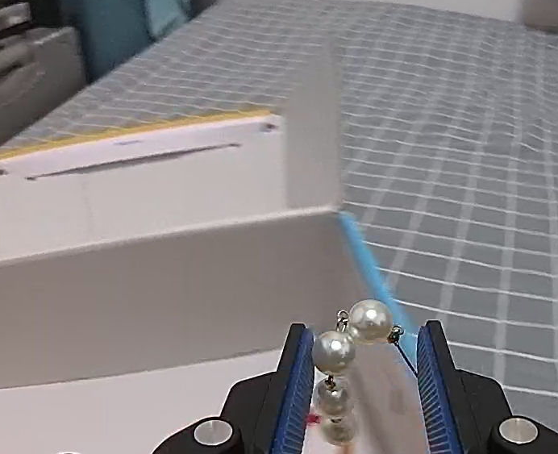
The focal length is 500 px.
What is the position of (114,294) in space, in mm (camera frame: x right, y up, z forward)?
(-109, -43, 310)

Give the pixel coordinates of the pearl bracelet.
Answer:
[347, 351]

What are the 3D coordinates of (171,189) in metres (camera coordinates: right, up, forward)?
(-0.114, 0.039, 0.516)

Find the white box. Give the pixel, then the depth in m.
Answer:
(110, 291), 0.308 m

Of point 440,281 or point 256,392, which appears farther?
point 440,281

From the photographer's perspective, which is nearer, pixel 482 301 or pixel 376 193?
pixel 482 301

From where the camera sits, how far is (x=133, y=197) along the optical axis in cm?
51.0

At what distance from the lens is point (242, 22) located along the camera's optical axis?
1.144 m

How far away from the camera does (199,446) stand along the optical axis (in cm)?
7.4

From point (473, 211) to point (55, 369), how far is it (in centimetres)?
44.1

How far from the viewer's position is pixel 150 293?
0.314 m

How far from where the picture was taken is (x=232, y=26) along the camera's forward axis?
44.79 inches

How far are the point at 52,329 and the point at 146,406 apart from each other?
86 mm

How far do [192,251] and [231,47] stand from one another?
84.8 cm

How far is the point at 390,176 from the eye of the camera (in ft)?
1.943

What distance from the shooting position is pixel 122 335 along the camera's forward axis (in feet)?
1.087

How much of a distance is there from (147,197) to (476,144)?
45.1 cm

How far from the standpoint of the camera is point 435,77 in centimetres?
87.8

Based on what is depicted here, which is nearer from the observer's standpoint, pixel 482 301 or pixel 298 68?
pixel 482 301
